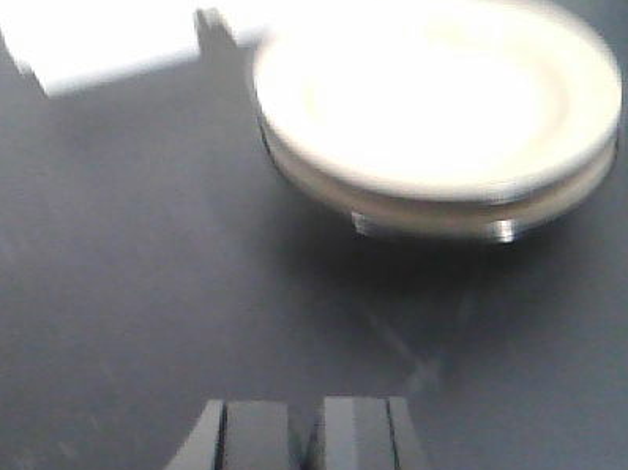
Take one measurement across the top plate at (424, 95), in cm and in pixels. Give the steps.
True size ≈ 21.4 cm
Endpoints: (256, 95), (620, 95)
Size in the image = 620 - 256 = 364 px
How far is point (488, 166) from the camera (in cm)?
43.8
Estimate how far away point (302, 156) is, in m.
0.44
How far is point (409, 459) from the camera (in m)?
0.10
